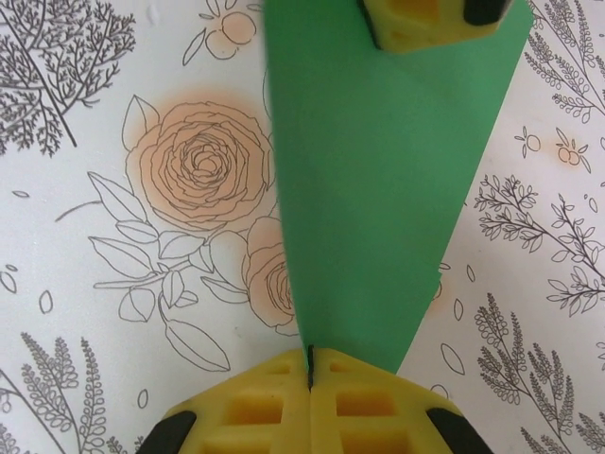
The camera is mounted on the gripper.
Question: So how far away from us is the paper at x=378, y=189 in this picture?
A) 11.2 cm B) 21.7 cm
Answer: A

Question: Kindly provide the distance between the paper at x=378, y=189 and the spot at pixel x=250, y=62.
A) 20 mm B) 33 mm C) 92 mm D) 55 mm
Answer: D

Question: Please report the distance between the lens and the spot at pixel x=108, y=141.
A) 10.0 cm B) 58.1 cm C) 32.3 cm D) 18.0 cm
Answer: A

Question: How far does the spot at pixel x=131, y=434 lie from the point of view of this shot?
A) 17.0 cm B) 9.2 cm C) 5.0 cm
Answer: B

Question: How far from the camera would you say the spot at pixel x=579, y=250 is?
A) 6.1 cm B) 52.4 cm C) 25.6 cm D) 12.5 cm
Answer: D

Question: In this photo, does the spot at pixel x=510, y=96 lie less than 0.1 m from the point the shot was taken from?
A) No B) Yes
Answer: A

